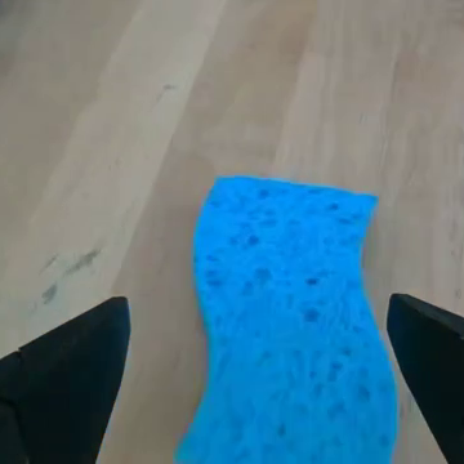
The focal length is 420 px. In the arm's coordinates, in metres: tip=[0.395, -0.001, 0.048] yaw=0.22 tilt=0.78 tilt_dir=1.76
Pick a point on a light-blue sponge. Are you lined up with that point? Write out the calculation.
Light-blue sponge: pixel (298, 309)
Going straight down, the gripper lands at: (242, 342)
Offset right in the image ≈ 0.021 m
Offset up in the image ≈ 0.012 m
Image right, in the arm's axes = (cos(yaw), sin(yaw)) = (cos(0.22), sin(0.22)) = (0.976, 0.218)
Image up, in the arm's axes = (-sin(yaw), cos(yaw)) = (-0.218, 0.976)
Move = offset right * image right + offset up * image up = 0.021 * (0.976, 0.218) + 0.012 * (-0.218, 0.976) = (0.018, 0.016) m
Target = tip + move = (0.395, -0.001) + (0.018, 0.016) = (0.413, 0.015) m
Length of the move = sqrt(0.018^2 + 0.016^2) = 0.024 m
Lined up (within 0.02 m)? 0.024 >= 0.02, so no
